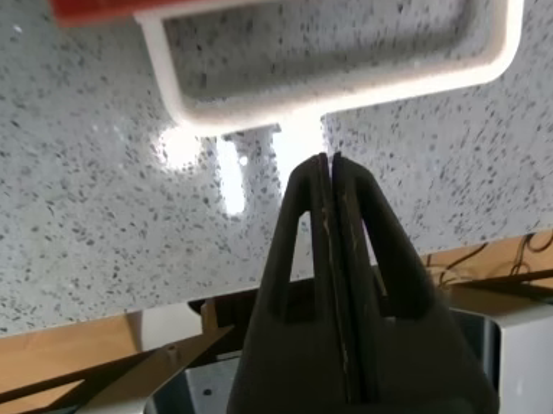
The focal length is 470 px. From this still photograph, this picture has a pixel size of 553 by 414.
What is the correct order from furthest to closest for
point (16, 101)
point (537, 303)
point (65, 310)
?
1. point (537, 303)
2. point (65, 310)
3. point (16, 101)

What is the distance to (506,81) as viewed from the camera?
232 mm

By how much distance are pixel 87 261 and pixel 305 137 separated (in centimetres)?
12.5

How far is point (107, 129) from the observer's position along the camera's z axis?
0.210 m

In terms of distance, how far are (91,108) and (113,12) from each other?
8.0 cm

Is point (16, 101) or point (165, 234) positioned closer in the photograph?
point (16, 101)

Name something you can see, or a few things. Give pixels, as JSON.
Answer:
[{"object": "handle", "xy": [334, 87]}]

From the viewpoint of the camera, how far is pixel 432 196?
25.5 cm

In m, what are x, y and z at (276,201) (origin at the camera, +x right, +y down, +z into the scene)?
(0.000, -0.003, 0.240)

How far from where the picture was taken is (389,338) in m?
0.077

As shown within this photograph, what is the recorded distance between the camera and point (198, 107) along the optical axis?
0.213 meters

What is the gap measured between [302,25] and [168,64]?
0.067 meters

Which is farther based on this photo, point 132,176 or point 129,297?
point 129,297

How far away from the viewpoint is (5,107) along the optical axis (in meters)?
0.199

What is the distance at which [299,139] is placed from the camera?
0.746 ft

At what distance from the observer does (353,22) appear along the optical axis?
207mm

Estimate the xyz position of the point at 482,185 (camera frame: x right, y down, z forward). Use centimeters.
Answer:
(11.6, -1.2, 25.7)

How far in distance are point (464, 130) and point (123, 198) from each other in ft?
0.578
